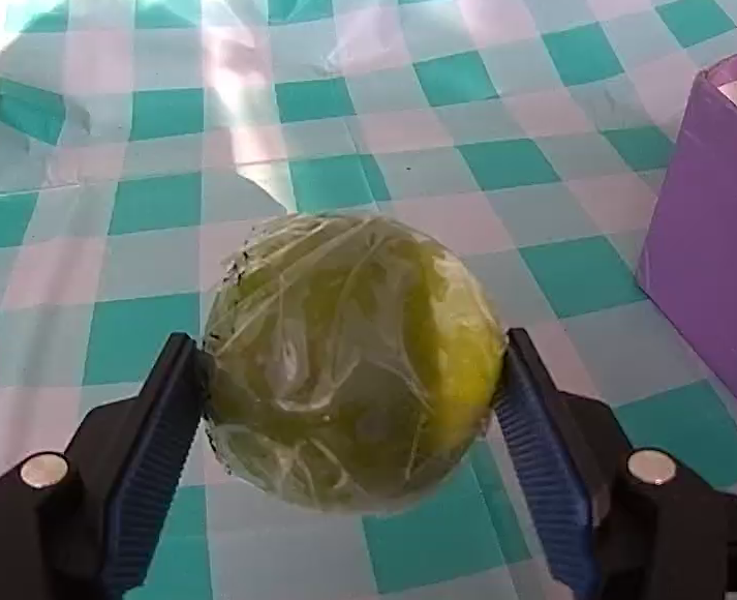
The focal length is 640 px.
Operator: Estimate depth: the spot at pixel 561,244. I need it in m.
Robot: 0.346 m.
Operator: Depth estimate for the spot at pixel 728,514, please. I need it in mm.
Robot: 76 mm, roughly.
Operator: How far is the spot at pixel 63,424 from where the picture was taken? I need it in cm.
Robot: Roughly 25.5 cm.
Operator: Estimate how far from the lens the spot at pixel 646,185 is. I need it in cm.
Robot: About 39.0 cm.
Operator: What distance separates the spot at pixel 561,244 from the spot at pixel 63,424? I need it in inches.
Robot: Approximately 10.7 in.
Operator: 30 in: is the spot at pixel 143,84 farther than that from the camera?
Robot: no
